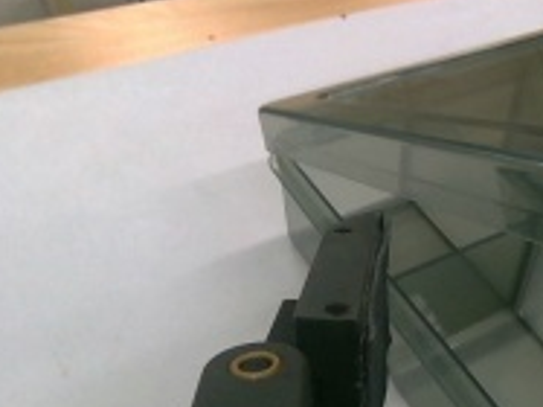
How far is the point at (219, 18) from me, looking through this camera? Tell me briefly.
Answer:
38.6 cm from the camera.
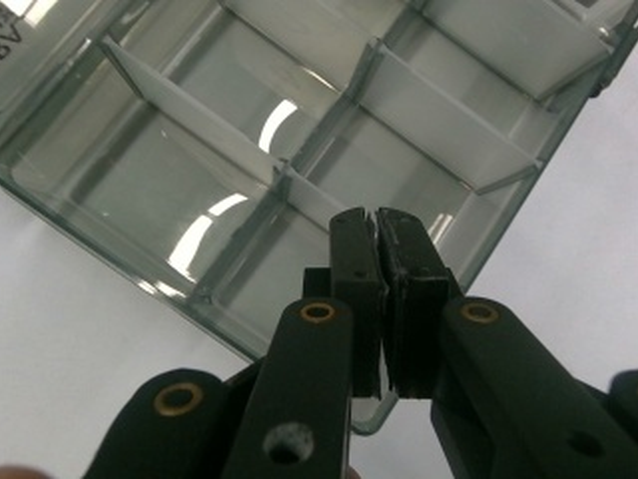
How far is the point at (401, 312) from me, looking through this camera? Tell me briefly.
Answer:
7.9 cm from the camera.
